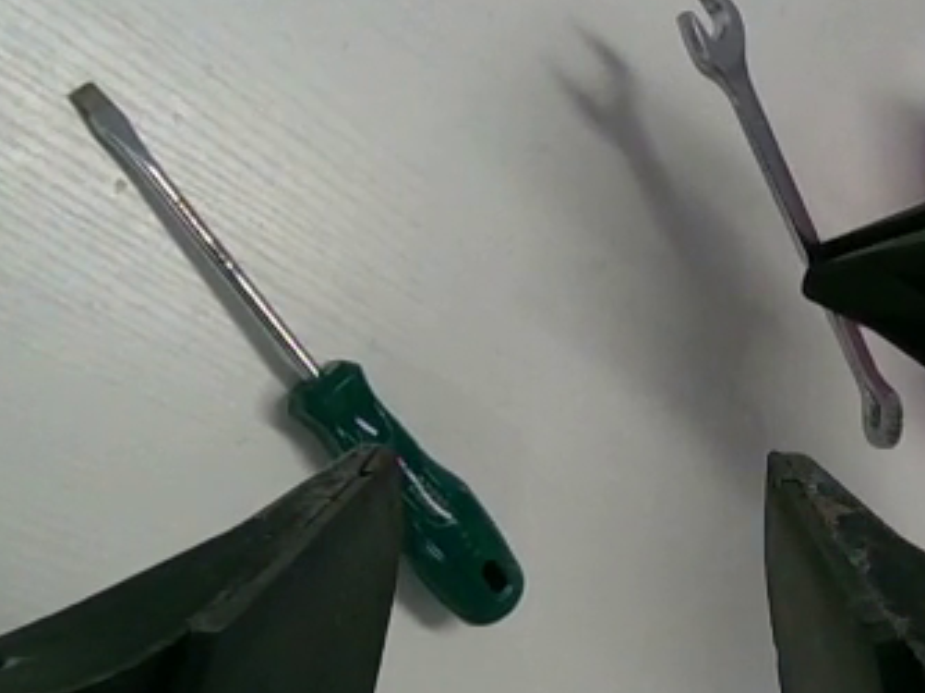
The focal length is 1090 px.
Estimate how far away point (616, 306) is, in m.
0.408
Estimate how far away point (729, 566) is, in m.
0.450
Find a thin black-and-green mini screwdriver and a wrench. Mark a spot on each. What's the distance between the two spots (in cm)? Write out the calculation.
Thin black-and-green mini screwdriver: pixel (458, 553), depth: about 33.2 cm
Wrench: pixel (715, 48), depth: about 37.0 cm
Offset in the image plane: about 18.4 cm
Depth offset = 37.0 - 33.2 = 3.8 cm
Total distance = sqrt(offset in the image plane^2 + depth offset^2) = sqrt(18.4^2 + 3.8^2) = 18.8 cm
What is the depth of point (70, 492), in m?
0.284
